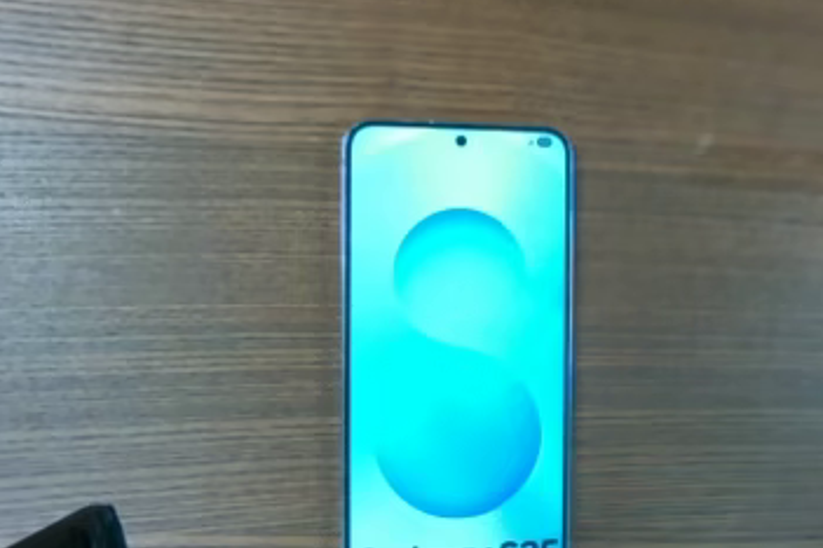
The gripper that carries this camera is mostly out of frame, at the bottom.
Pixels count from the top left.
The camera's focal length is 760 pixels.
Lateral offset direction of the phone at (458, 216) relative to the TCP: left or right?
A: right
B: left
Answer: B
How far is the phone at (458, 216) beyond where the jaws currently end, along the gripper axis?
A: 5.7 inches
B: 9.0 inches
Answer: A
